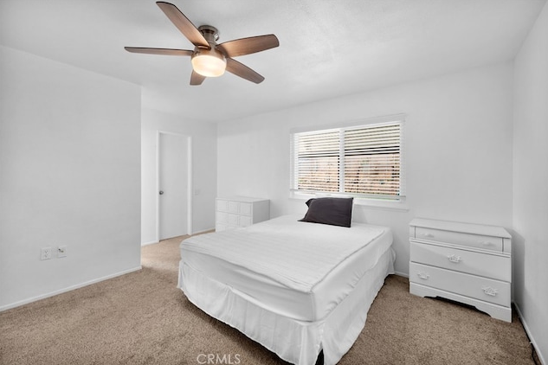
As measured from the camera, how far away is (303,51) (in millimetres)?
2239

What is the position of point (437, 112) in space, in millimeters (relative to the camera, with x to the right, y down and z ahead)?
(1926, -832, 2766)

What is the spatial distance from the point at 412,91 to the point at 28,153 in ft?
14.0

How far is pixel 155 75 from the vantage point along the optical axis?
281cm

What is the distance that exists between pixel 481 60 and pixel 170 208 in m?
5.05

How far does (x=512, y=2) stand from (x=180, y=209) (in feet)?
16.8

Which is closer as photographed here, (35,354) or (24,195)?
(35,354)

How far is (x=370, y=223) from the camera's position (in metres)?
3.23

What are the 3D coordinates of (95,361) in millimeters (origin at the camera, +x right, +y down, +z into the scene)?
(-1204, 1212, 1590)

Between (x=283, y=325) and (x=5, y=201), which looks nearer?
(x=283, y=325)

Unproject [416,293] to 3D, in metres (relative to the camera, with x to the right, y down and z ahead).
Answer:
(1.50, 1.17, 2.47)

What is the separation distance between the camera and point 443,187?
2.74 metres

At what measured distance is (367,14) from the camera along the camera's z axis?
172 cm

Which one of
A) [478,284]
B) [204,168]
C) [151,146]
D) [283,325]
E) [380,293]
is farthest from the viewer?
[204,168]

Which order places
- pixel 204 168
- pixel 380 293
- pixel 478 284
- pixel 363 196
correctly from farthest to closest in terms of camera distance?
pixel 204 168 → pixel 363 196 → pixel 380 293 → pixel 478 284

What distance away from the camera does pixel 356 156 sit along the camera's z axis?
3412mm

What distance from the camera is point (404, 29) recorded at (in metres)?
1.91

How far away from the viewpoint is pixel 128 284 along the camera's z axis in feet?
8.88

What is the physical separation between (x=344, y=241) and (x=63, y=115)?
322 cm

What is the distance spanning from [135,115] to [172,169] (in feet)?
5.56

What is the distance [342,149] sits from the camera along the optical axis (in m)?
3.54

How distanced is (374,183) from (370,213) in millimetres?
409

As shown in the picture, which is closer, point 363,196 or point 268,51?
point 268,51
